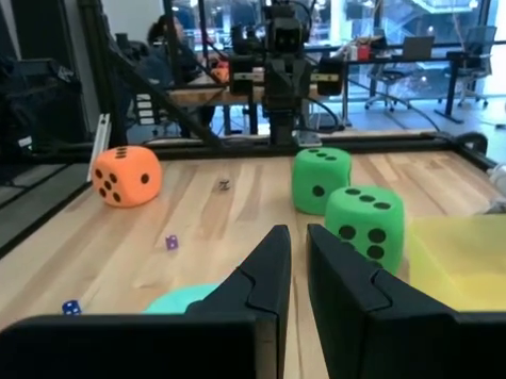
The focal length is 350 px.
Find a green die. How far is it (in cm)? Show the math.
Pixel: (321, 175)
Endpoints: (318, 214), (323, 147)
Span in the image = √((323 − 318)² + (214 − 147)²) = 67 px
Physical span ≈ 9.9 cm
Depth = focal length × physical span / span in the image = 350 × 9.9 / 67 = 51.7 cm
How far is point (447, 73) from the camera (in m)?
4.138
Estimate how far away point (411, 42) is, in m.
3.797
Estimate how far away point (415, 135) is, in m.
0.797
